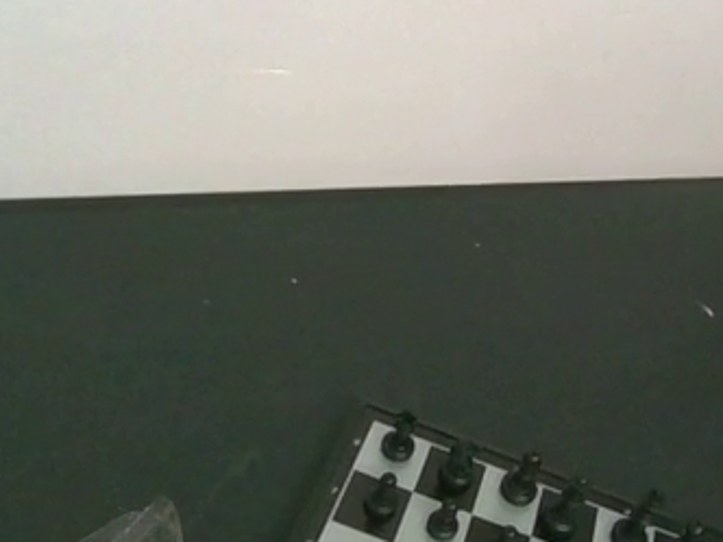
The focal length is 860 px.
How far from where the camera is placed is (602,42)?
622 mm

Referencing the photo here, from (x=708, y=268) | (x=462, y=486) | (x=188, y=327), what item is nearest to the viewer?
(x=462, y=486)

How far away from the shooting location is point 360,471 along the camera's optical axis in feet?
1.420

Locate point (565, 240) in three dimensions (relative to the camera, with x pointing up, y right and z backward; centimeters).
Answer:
(2.3, 15.3, -62.7)

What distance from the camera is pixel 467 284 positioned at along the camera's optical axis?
57.3 cm

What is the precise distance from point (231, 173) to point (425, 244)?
14.5 cm

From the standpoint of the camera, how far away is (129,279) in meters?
0.527

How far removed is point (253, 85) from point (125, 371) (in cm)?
20.7

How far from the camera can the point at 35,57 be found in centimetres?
52.3

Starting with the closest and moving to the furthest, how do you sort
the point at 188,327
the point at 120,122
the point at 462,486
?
the point at 462,486
the point at 188,327
the point at 120,122

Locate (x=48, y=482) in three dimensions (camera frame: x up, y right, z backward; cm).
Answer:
(-9.9, -14.4, -42.2)

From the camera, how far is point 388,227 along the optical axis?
0.603 m

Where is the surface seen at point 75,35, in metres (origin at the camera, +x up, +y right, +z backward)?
(0.136, -0.163, -0.519)

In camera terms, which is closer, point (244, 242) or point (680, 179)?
point (244, 242)

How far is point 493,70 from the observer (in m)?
0.614

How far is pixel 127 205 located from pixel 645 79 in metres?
0.400

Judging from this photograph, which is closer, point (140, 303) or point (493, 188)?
point (140, 303)

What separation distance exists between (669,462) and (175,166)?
375mm

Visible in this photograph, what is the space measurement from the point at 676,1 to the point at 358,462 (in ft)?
1.378

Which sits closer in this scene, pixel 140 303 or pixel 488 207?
pixel 140 303

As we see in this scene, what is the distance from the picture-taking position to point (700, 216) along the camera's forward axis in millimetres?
685

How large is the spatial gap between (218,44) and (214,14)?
0.068ft

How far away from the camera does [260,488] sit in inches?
17.10
